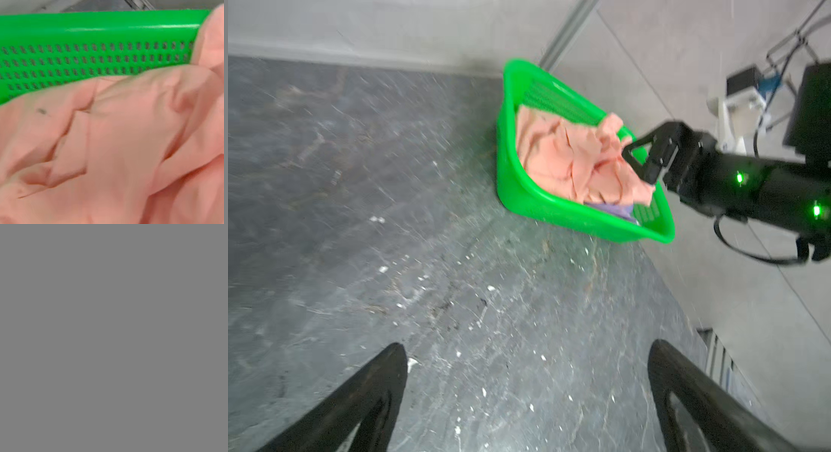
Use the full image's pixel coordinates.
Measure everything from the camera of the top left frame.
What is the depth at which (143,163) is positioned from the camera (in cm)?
19.1

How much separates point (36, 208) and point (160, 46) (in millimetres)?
151

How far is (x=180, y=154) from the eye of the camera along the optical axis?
17.4 centimetres

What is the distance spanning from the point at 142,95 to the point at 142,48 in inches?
1.45

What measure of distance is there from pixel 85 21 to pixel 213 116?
0.422ft

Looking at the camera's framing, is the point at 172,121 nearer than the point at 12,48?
Yes

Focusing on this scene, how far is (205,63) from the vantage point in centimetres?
21.8

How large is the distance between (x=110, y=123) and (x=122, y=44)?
61 millimetres

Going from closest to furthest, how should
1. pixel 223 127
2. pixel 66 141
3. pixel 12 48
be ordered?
pixel 223 127, pixel 66 141, pixel 12 48

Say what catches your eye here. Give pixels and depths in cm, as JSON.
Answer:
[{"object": "crumpled peach tee", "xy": [124, 184], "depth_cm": 19.1}, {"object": "basket", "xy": [46, 25], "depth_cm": 24.1}]

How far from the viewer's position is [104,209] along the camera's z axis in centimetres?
19.2

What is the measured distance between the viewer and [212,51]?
216 millimetres

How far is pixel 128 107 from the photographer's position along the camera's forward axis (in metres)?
0.23

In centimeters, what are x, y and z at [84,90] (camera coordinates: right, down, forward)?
(-2.1, -1.6, 25.6)

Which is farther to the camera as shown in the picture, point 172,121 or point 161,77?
point 161,77

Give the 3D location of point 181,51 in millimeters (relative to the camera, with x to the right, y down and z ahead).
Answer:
(59, -46, 238)

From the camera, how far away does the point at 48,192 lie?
206 millimetres

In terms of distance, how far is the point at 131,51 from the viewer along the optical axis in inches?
9.57
